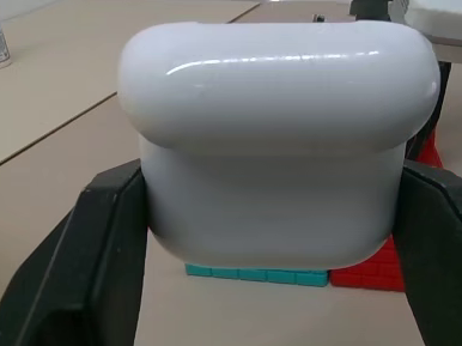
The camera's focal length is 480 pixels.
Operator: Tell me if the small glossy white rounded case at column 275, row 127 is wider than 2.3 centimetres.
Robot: yes
